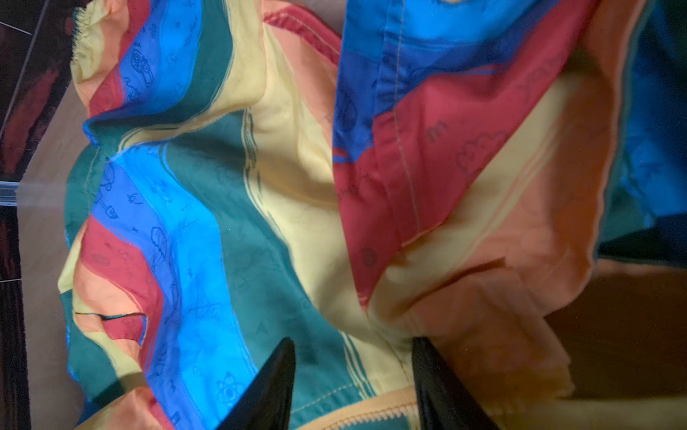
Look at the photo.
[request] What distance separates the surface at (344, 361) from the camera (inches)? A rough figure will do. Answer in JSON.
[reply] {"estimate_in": 4}
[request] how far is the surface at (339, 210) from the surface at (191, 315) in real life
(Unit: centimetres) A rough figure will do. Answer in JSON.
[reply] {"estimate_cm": 12}
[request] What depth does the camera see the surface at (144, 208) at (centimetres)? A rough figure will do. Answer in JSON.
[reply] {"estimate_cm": 18}
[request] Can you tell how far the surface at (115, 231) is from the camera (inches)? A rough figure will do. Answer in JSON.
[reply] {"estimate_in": 8}
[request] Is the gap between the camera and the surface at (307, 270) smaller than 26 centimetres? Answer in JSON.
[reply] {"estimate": true}
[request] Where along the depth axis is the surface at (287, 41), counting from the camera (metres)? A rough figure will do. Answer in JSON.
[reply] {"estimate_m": 0.12}
